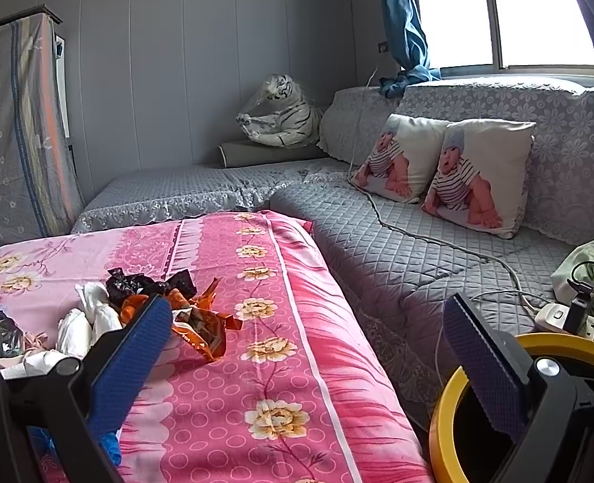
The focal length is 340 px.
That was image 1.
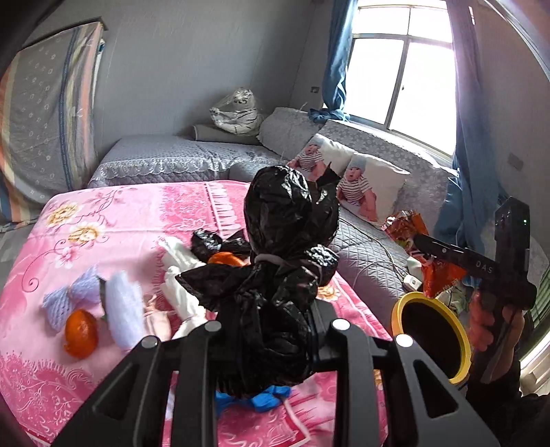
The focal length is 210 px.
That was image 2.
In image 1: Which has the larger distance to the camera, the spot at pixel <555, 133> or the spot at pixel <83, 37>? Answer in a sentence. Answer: It's the spot at pixel <83, 37>.
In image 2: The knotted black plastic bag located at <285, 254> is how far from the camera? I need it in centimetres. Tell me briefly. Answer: 11.0 centimeters, roughly.
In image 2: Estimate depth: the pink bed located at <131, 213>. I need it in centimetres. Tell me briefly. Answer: Somewhere near 40.3 centimeters.
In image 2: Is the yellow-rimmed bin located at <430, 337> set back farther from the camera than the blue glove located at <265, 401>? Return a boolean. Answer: True
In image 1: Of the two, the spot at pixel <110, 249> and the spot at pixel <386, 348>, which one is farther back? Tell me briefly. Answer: The spot at pixel <386, 348>, I'd say.
